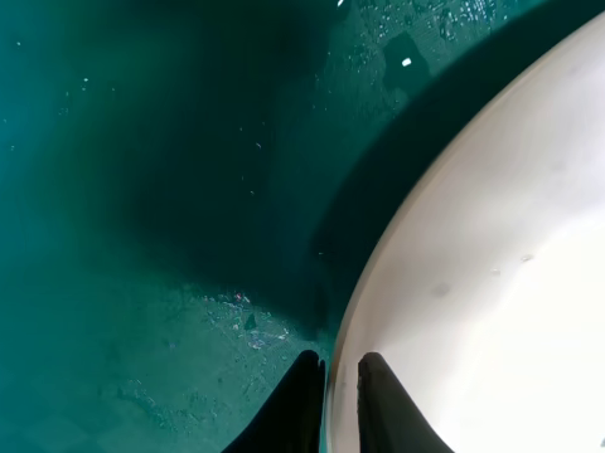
[request] From the camera's viewpoint, is point (586, 220) closer in than point (557, 410)?
[reply] Yes.
[request] Tell me the distance from the camera to point (332, 170). (in mm)
[reply] Roughly 90 millimetres.
[request] Please report the distance between the lens and point (57, 359). (in mm)
[reply] Roughly 106 millimetres.
[request] What's the 3D distance point (323, 111) to point (57, 359) in mm?
[reply] Roughly 89 millimetres.
